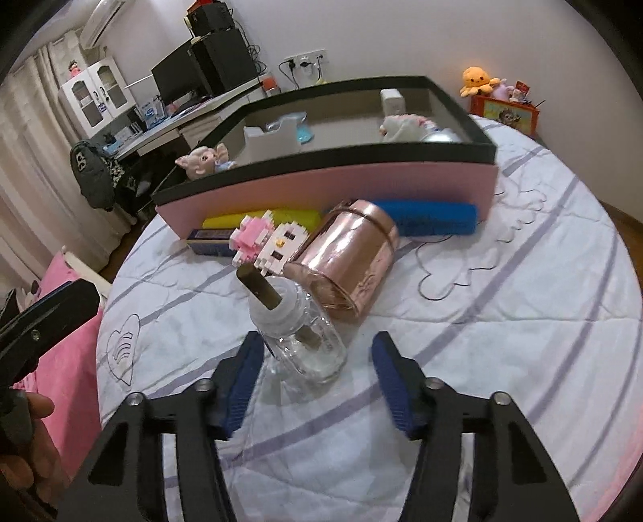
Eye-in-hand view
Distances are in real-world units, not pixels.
measured distance the spot at (x=312, y=292) to the spot at (x=162, y=179):
196.2 centimeters
camera-to-spot at (x=318, y=68) distance:
100.6 centimeters
straight-line distance the spot at (x=397, y=353) to the spot at (x=431, y=83):
31.5 centimeters
the spot at (x=167, y=163) to the spot at (x=318, y=68) straight line:
132.3 centimeters
closer one (the spot at (x=397, y=353), the spot at (x=431, y=83)):
the spot at (x=397, y=353)
the spot at (x=167, y=163) or the spot at (x=312, y=292) nearer camera:
the spot at (x=312, y=292)
the spot at (x=162, y=179) camera depth:
151.6 centimeters
